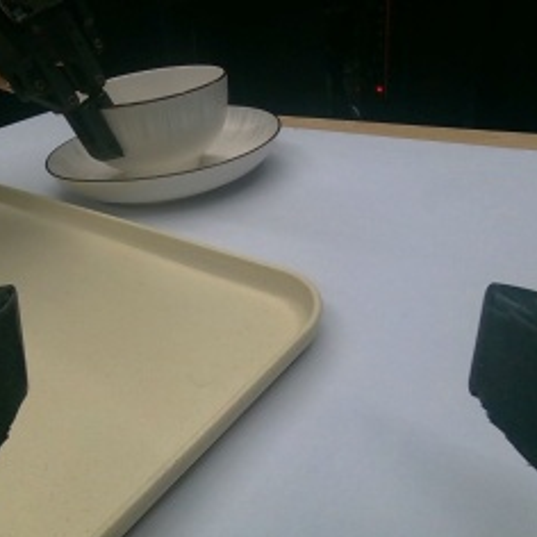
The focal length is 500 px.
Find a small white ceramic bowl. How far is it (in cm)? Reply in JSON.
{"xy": [167, 114], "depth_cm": 31.8}
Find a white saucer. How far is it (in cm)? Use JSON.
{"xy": [133, 185], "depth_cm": 31.1}
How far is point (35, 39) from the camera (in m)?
0.302
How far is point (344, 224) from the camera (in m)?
0.283
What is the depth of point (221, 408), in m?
0.160
